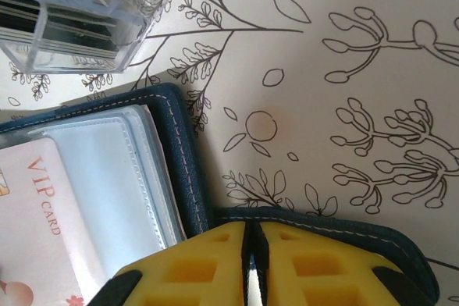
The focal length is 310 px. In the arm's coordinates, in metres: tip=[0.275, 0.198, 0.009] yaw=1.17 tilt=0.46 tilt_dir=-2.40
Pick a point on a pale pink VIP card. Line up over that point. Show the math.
Pale pink VIP card: pixel (49, 262)
Spot straight below the gripper: (255, 234)
Error right in the image ≈ -0.083 m
Error up in the image ≈ -0.025 m
Image right, in the arm's axes = (cos(yaw), sin(yaw)) = (cos(1.17), sin(1.17)) = (0.390, 0.921)
Image up, in the arm's axes = (-sin(yaw), cos(yaw)) = (-0.921, 0.390)
Move = error right × image right + error up × image up = -0.083 × (0.390, 0.921) + (-0.025) × (-0.921, 0.390) = (-0.009, -0.086) m
Target = tip + move = (0.275, 0.198) + (-0.009, -0.086) = (0.266, 0.112) m
Length of the move = √((-0.009)² + (-0.086)²) = 0.086 m
Lined up to begin with (within 0.02 m)? 0.086 ≥ 0.02, so no
